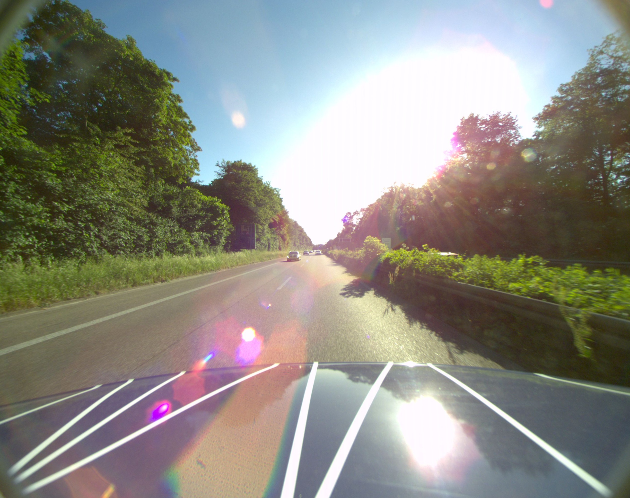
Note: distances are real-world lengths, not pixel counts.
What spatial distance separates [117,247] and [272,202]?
29989 millimetres

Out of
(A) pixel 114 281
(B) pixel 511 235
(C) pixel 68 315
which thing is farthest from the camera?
(B) pixel 511 235

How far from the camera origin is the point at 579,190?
2696cm

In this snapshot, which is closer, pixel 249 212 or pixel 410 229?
pixel 249 212

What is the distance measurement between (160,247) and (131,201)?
3966 mm

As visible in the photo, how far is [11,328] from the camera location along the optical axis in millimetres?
5220

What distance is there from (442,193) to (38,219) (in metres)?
38.2

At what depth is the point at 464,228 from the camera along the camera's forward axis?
3031 centimetres

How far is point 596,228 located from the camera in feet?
50.8

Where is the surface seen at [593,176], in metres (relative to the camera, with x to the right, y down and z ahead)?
(34.49, -9.31, 27.57)

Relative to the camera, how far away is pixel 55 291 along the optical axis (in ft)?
23.6

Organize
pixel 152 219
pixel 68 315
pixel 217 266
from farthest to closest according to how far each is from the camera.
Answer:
pixel 217 266, pixel 152 219, pixel 68 315

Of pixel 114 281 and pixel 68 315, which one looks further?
pixel 114 281

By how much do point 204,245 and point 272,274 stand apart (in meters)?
12.5

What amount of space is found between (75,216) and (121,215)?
268cm

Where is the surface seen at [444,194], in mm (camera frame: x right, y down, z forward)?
(18594, -8251, 32157)

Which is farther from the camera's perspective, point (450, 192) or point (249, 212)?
point (249, 212)

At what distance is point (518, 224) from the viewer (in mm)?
24619

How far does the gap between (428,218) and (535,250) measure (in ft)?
89.4

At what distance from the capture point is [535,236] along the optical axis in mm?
20488

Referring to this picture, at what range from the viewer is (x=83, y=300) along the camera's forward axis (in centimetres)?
781

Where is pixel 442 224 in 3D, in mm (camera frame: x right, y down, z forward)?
(18456, -3942, 32260)

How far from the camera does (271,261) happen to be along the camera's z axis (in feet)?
107
